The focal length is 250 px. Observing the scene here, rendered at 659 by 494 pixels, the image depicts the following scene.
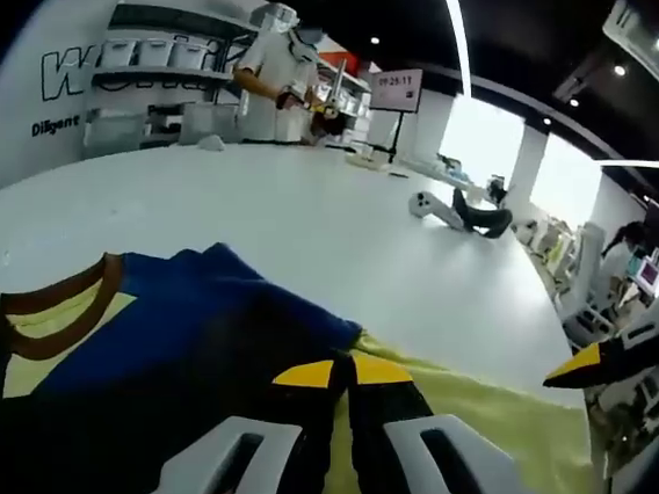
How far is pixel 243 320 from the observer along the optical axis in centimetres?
14.8

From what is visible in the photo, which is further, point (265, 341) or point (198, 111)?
point (198, 111)

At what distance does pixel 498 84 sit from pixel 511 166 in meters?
1.824

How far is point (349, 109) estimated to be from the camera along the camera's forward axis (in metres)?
3.662

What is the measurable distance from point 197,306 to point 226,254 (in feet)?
0.200

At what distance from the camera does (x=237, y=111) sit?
1920mm

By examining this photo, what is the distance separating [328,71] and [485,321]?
3734 mm

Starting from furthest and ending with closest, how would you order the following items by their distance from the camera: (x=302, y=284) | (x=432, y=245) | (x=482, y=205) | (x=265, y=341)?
(x=482, y=205), (x=432, y=245), (x=302, y=284), (x=265, y=341)

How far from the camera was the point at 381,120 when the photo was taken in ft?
14.406

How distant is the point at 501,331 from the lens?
0.656ft

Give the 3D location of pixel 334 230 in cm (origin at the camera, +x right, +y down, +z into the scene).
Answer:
(0.7, -2.3, 33.2)

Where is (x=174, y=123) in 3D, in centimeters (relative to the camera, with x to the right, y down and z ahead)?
(-141.1, -111.9, 170.6)

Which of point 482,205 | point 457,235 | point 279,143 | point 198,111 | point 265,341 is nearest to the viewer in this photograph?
point 265,341

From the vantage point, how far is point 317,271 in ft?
0.763

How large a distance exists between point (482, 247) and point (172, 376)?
52.0 cm

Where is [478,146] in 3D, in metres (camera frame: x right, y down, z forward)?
(3.226, -2.204, 4.338)

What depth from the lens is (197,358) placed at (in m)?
0.114

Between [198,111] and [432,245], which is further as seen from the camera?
[198,111]

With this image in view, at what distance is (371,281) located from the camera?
0.238m

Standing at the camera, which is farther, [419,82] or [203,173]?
[419,82]

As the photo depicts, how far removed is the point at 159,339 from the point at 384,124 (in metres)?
5.070

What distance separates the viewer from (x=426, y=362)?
15.1 cm

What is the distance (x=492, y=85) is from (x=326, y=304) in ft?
17.872
